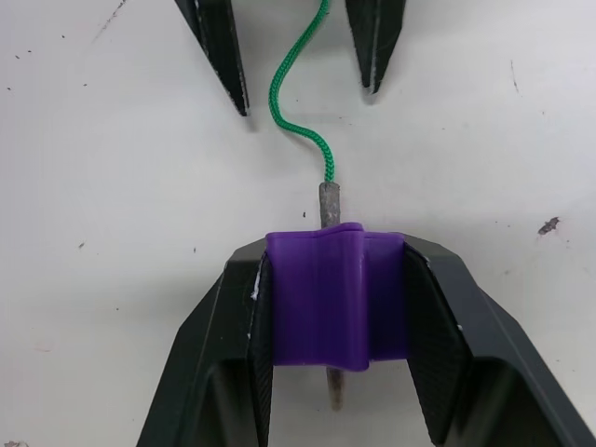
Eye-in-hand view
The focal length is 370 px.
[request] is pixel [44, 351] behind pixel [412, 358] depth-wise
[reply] Yes.
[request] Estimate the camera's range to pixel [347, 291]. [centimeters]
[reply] Approximately 7.4 cm.
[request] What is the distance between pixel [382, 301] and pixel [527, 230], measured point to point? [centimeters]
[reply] Approximately 5.4 cm.
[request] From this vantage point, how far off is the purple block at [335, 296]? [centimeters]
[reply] Approximately 7.6 cm.
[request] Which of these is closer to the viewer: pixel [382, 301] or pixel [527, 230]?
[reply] Pixel [382, 301].
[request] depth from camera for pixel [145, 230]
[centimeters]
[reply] Approximately 10.6 cm.
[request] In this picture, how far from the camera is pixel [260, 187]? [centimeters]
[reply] Approximately 10.7 cm.
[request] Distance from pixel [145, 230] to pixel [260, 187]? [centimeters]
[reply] Approximately 3.6 cm.
